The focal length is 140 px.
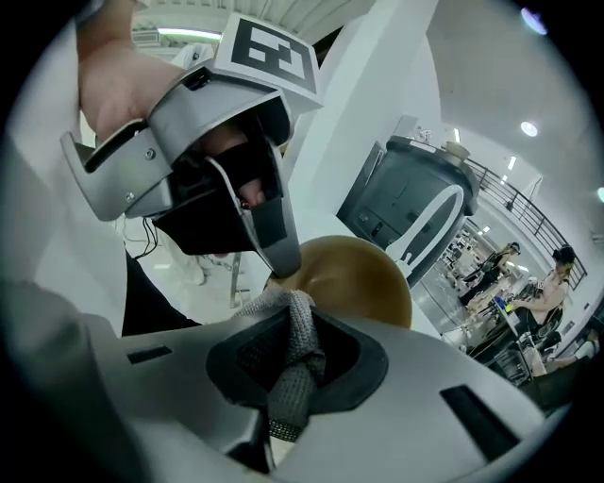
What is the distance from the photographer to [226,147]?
0.078 meters

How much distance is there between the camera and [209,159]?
0.075 meters

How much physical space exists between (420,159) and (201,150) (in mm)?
804

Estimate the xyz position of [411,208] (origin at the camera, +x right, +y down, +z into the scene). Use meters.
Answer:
(0.511, -0.143, 0.560)

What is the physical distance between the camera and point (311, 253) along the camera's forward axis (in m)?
0.142

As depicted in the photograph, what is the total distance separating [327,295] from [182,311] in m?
1.130

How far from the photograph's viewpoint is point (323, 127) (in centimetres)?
51.1

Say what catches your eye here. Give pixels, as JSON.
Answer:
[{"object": "grey knitted cloth", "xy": [288, 377]}]

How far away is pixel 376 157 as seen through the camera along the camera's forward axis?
95.7cm

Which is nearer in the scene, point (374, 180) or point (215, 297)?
point (374, 180)

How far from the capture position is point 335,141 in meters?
0.491

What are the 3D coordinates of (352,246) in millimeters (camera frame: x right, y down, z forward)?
(52, 7, 138)

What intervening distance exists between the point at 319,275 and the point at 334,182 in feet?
1.914

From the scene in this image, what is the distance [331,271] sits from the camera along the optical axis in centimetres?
14.7

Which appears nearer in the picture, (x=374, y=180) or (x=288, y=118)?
(x=288, y=118)

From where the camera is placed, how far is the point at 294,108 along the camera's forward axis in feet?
0.274

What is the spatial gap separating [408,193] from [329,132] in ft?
1.482
